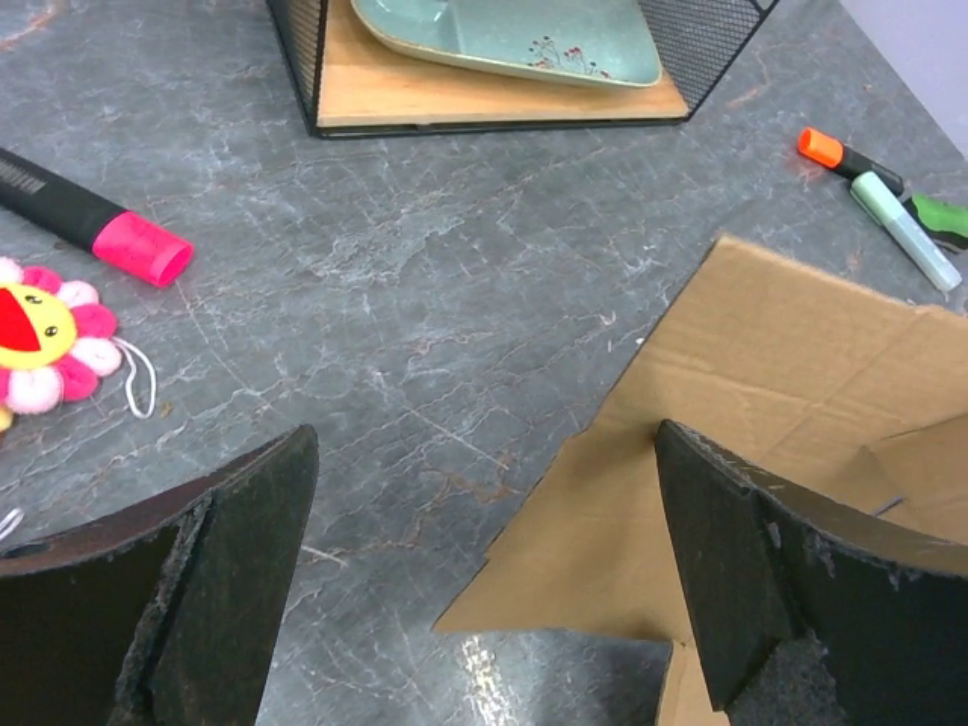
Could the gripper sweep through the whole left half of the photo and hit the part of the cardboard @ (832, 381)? no
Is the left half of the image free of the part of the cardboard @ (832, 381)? yes
